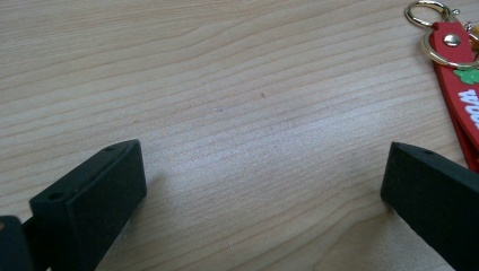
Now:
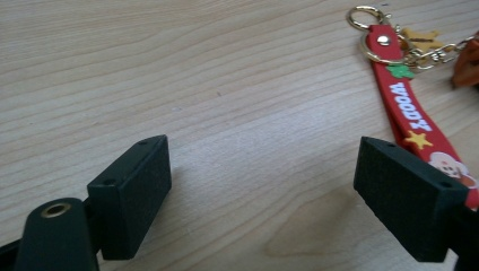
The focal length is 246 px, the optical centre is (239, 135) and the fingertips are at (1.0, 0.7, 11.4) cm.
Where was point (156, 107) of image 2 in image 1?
[196, 107]
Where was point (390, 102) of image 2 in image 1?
[458, 111]
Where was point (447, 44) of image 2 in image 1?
out of view
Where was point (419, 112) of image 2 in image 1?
out of view
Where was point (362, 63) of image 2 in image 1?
[423, 66]
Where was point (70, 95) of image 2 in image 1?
[110, 90]
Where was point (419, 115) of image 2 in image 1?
out of view
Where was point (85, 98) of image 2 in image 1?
[125, 94]
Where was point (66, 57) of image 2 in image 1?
[107, 50]
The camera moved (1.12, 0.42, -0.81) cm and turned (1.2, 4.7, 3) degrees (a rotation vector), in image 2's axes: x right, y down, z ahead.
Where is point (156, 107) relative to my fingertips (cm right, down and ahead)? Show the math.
Same point in image 1: (196, 107)
Lens distortion: small
Corrected for the turn = (196, 107) rotated by (-1.2, -4.7, -3) degrees = (174, 115)
Shift in x = 174 − 156 = 18 px
Pixels from centre = 174 − 239 = -65 px
Depth = (focal length × move right − pixels from centre × move ahead) / shift = (246 × 1.12 − (-65) × (-0.81)) / 18 = (275.52 − 52.65) / 18 = 222.87 / 18 = 12.4 cm
Right of the camera = (x − centre x) × depth / focal length = (156 − 239) × 12.4 / 246 = -4.2 cm
Down from the camera = (y − centre y) × depth / focal length = (107 − 135) × 12.4 / 246 = -1.4 cm
From the fingertips = (right, down, depth) − fingertips = (-4.2, -1.4, 12.4) − (1.0, 0.7, 11.4) = (-5.2, -2.1, 1.0) cm
Would closing now pinch that exact spot? no
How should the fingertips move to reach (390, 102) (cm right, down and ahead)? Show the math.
Same point in image 1: (458, 111)
Lens distortion: small
Corrected for the turn = (458, 111) rotated by (-1.2, -4.7, -3) degrees = (423, 107)
Shift in x = 423 − 390 = 33 px
Pixels from centre = 423 − 239 = 184 px
Depth = (focal length × move right − pixels from centre × move ahead) / shift = (246 × 1.12 − 184 × (-0.81)) / 33 = (275.52 − (-149.04)) / 33 = 424.56 / 33 = 12.9 cm
Right of the camera = (x − centre x) × depth / focal length = (390 − 239) × 12.9 / 246 = 7.9 cm
Down from the camera = (y − centre y) × depth / focal length = (102 − 135) × 12.9 / 246 = -1.7 cm
From the fingertips = (right, down, depth) − fingertips = (7.9, -1.7, 12.9) − (1.0, 0.7, 11.4) = (6.9, -2.4, 1.5) cm
Would closing now pinch that exact spot? no
